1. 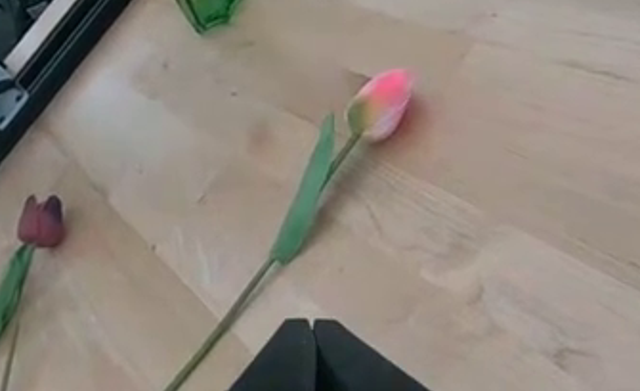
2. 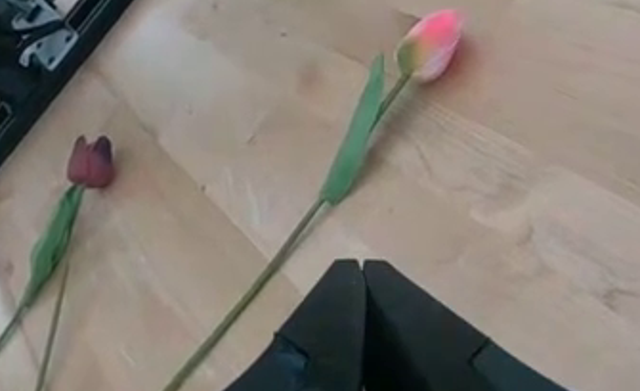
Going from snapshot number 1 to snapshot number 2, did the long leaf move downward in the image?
no
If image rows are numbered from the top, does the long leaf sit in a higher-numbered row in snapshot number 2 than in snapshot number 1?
no
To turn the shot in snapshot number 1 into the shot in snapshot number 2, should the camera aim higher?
no
